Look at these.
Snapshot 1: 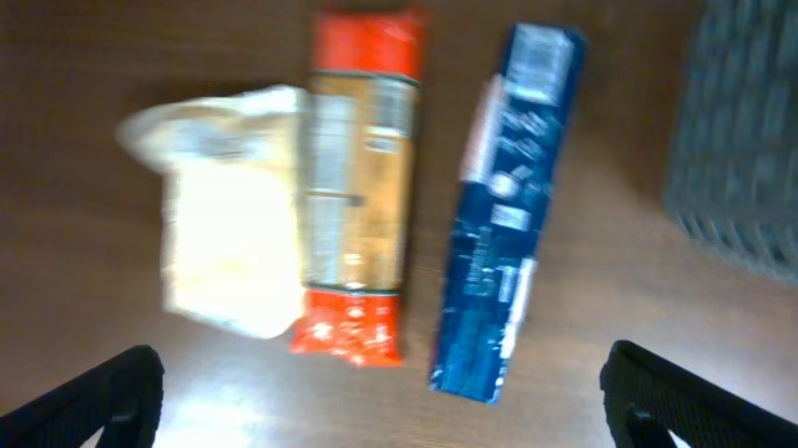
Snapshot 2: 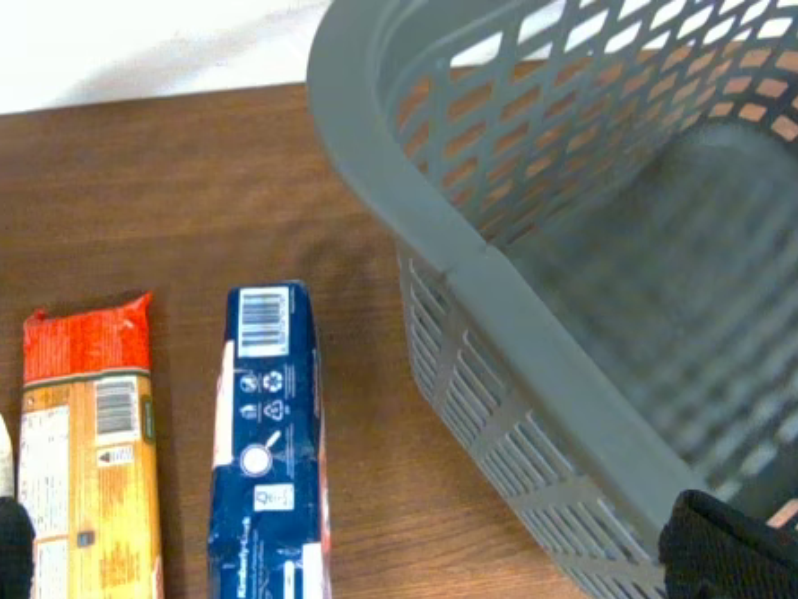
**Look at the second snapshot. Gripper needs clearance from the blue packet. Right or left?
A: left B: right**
B

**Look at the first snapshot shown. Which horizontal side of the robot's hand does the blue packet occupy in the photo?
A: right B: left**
A

